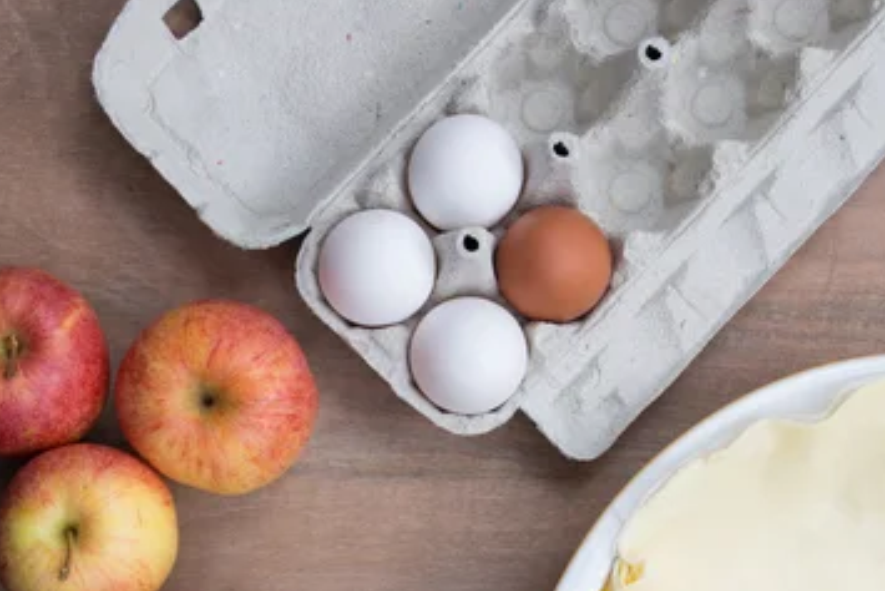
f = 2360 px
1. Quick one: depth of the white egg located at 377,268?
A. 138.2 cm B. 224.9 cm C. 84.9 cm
C
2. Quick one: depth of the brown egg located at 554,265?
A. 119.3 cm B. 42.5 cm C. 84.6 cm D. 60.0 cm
C
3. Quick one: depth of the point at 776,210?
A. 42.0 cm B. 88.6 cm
B
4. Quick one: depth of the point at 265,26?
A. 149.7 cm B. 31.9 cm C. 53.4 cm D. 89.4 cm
D
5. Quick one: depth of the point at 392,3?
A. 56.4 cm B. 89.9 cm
B
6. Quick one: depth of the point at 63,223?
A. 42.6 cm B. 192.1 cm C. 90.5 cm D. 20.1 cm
C
